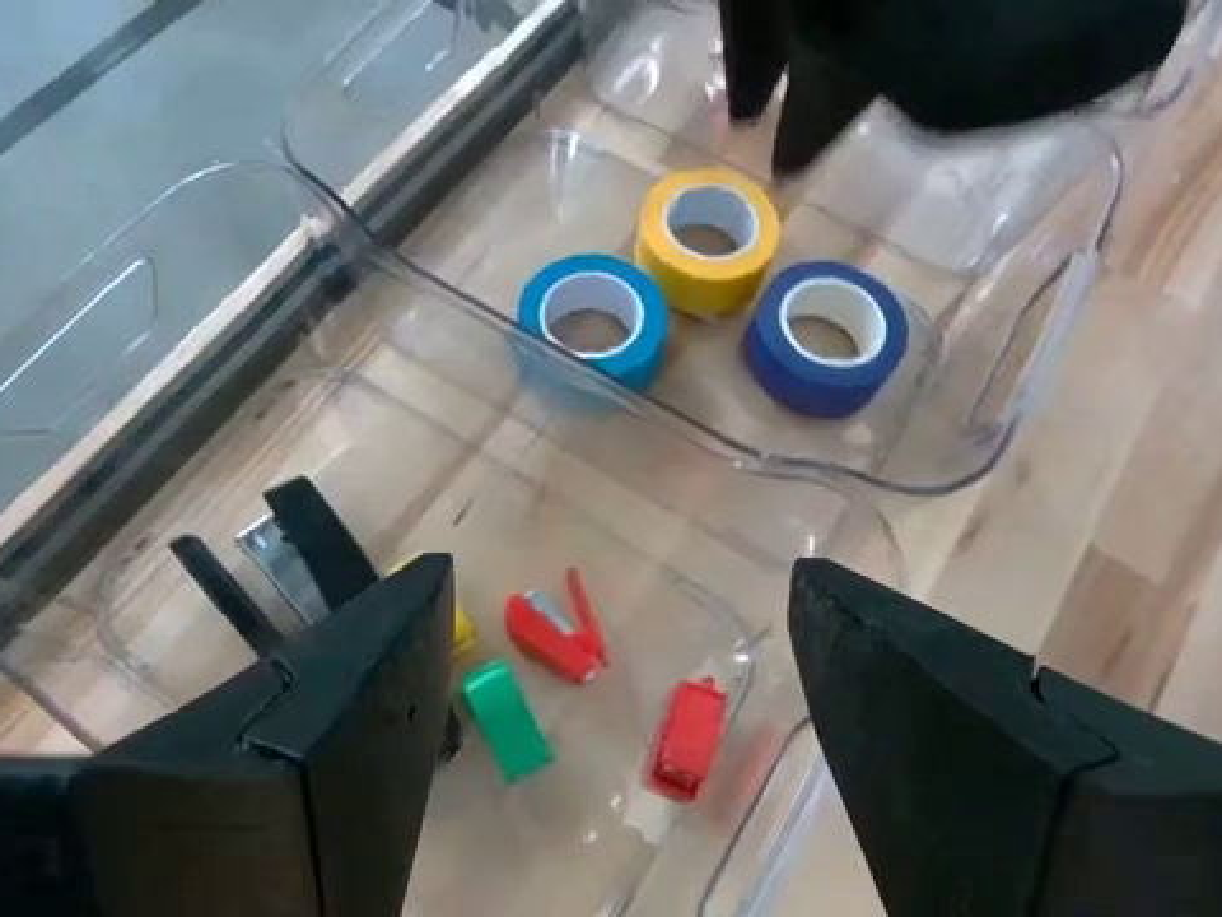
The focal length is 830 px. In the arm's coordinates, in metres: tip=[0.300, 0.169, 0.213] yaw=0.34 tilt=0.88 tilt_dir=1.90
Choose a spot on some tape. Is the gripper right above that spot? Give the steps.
Tape: pixel (711, 199)
Spot straight below the gripper: (578, 823)
Offset right in the picture ≈ 0.064 m
Offset up in the picture ≈ 0.256 m
Picture right, in the arm's axes = (cos(yaw), sin(yaw)) = (cos(0.34), sin(0.34)) = (0.943, 0.333)
Picture up, in the arm's axes = (-sin(yaw), cos(yaw)) = (-0.333, 0.943)
Move = offset right × picture right + offset up × picture up = 0.064 × (0.943, 0.333) + 0.256 × (-0.333, 0.943) = (-0.025, 0.263) m
Goal = tip + move = (0.300, 0.169) + (-0.025, 0.263) = (0.275, 0.432) m
Distance to move = √((-0.025)² + 0.263²) = 0.264 m
Lined up (within 0.02 m)? 0.264 ≥ 0.02, so no
